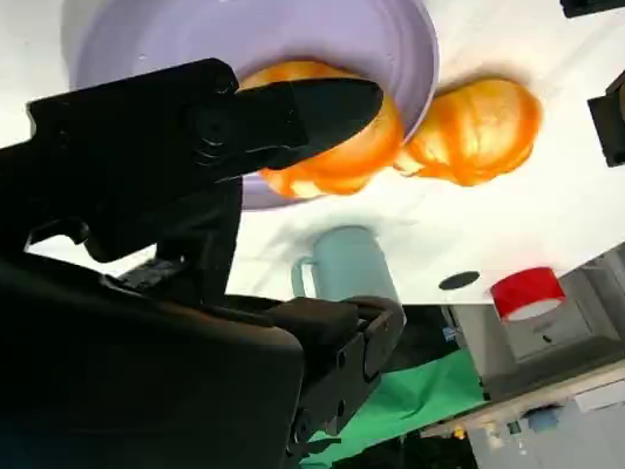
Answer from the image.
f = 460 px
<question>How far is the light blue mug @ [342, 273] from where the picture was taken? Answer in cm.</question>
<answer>41.7 cm</answer>
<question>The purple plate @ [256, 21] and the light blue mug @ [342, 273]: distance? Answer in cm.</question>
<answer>23.9 cm</answer>
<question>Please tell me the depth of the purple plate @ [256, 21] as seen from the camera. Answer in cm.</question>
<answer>23.5 cm</answer>
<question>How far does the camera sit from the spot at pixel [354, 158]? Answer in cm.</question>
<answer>28.9 cm</answer>
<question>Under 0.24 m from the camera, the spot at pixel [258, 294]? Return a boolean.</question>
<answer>False</answer>
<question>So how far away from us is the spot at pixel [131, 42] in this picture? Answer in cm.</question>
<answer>22.7 cm</answer>
